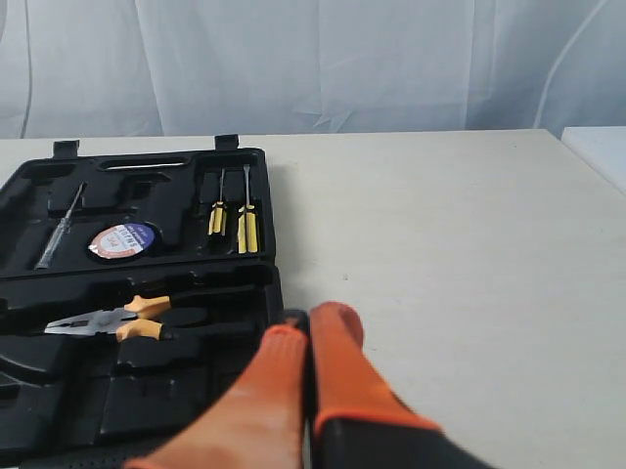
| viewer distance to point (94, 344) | 35cm |
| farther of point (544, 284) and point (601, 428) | Point (544, 284) |
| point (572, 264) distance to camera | 44cm |
